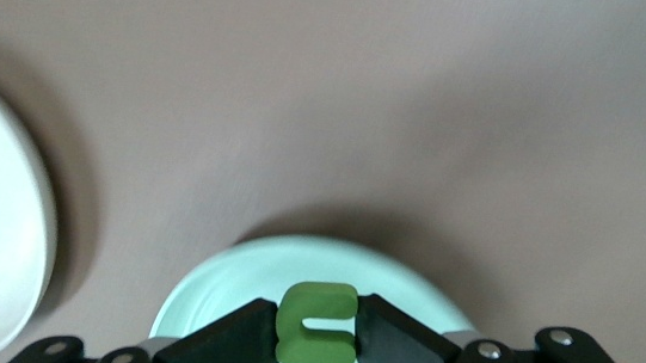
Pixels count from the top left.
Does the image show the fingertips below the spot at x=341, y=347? no
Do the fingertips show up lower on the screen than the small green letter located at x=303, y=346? no
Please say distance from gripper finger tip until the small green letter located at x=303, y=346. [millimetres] about 25 millimetres
